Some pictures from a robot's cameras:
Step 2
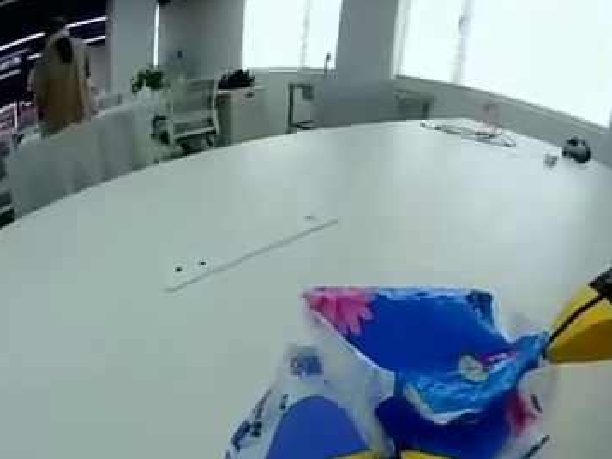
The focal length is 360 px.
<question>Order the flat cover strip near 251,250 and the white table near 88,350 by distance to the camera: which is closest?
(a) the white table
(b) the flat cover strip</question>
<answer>(a)</answer>
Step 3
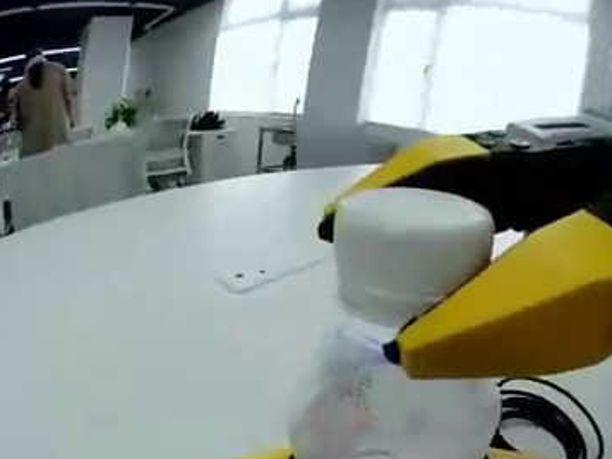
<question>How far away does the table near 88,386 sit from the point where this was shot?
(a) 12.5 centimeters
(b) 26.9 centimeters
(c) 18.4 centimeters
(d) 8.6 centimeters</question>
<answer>(b)</answer>
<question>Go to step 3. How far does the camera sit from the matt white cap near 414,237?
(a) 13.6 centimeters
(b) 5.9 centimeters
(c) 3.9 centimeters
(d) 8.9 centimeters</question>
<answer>(b)</answer>
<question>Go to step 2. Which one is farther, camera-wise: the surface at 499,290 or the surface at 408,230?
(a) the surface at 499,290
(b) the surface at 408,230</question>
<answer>(b)</answer>
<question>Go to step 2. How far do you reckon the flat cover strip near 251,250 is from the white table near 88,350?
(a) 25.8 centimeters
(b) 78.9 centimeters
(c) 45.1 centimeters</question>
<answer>(a)</answer>
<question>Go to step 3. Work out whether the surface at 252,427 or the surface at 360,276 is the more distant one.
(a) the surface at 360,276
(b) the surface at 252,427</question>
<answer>(b)</answer>
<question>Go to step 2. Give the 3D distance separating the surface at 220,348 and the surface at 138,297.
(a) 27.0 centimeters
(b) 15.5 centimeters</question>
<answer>(b)</answer>
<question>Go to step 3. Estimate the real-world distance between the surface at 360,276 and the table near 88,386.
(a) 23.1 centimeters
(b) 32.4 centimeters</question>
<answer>(b)</answer>
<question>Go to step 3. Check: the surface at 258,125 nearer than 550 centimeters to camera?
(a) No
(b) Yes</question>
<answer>(b)</answer>
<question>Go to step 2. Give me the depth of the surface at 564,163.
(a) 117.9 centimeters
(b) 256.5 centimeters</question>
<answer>(a)</answer>
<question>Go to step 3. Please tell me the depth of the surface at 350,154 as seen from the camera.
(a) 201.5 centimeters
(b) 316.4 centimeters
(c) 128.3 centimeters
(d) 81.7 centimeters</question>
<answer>(a)</answer>
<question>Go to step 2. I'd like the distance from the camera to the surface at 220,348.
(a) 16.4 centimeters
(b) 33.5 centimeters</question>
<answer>(b)</answer>
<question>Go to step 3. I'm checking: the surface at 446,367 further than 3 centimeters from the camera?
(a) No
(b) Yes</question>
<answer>(b)</answer>
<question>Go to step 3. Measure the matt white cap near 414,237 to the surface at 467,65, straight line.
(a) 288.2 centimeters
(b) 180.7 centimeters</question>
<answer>(a)</answer>
